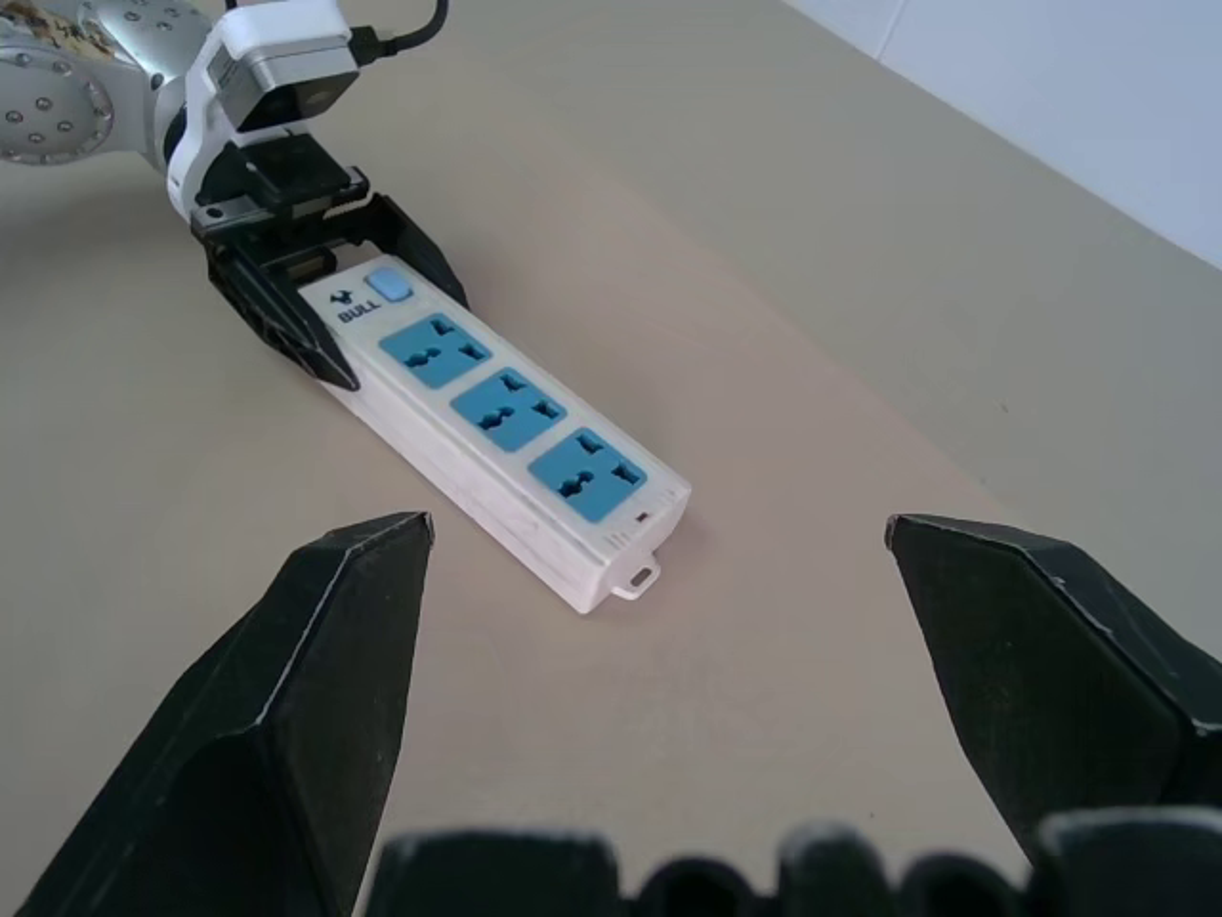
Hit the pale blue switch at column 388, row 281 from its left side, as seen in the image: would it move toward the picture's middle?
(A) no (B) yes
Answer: B
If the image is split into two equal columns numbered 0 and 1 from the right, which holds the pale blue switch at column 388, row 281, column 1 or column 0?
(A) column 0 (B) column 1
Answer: B
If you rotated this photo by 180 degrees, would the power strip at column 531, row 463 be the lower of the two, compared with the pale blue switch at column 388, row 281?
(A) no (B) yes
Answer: A
